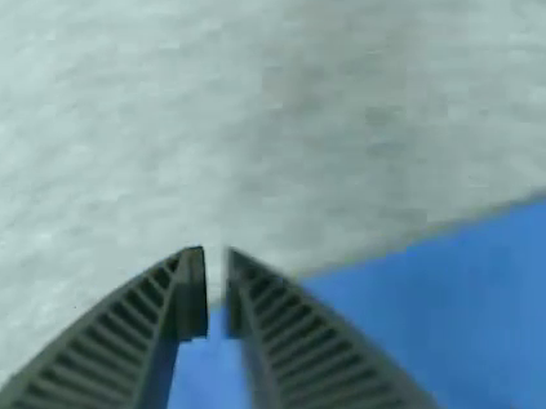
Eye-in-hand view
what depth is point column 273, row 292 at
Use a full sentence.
The z-distance from the camera to point column 273, row 292 is 115 mm.
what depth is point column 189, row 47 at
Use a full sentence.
The z-distance from the camera to point column 189, row 47 is 242 mm.
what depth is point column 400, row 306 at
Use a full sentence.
The z-distance from the camera to point column 400, row 306 is 221 mm.
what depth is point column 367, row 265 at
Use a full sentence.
The z-distance from the camera to point column 367, row 265 is 225 mm.
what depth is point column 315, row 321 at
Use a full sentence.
The z-distance from the camera to point column 315, row 321 is 106 mm.
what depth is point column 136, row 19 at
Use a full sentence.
The z-distance from the camera to point column 136, row 19 is 246 mm.
